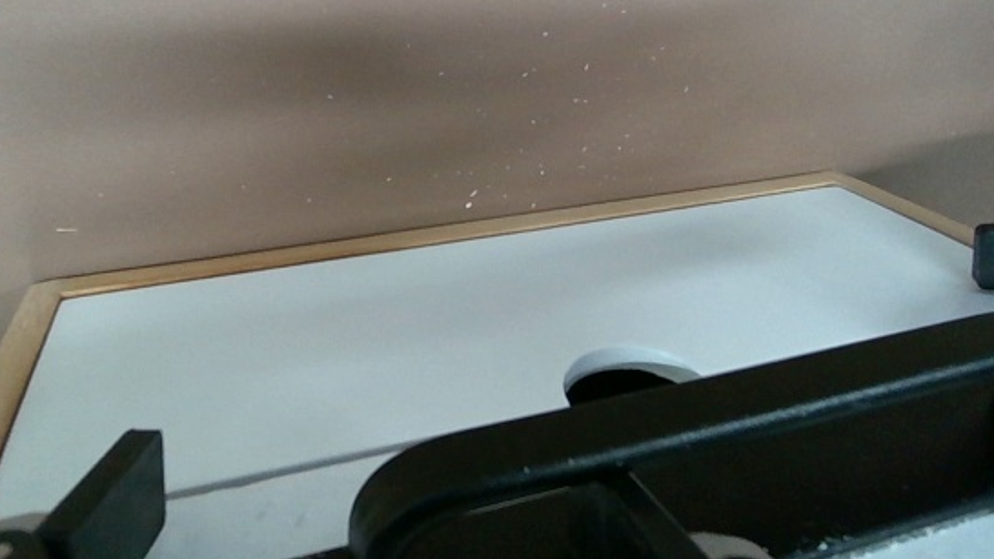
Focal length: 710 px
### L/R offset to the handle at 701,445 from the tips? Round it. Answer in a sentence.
The left-right offset of the handle at 701,445 with respect to the end effector is 6 centimetres right.

